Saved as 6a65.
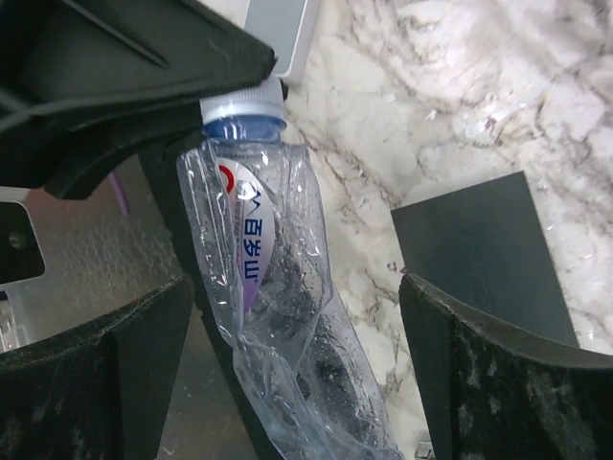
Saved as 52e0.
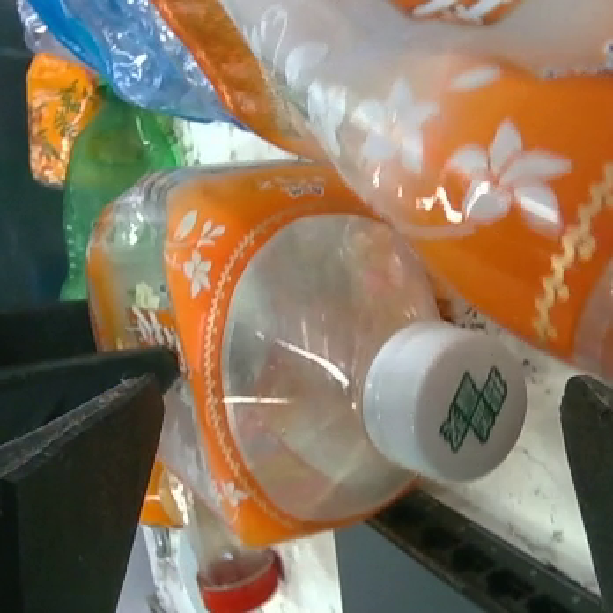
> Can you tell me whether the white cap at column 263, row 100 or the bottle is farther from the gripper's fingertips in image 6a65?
the white cap
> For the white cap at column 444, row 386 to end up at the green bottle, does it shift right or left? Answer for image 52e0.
left
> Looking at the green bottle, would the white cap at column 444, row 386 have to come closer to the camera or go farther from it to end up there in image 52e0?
farther
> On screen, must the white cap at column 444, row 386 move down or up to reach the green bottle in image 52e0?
up
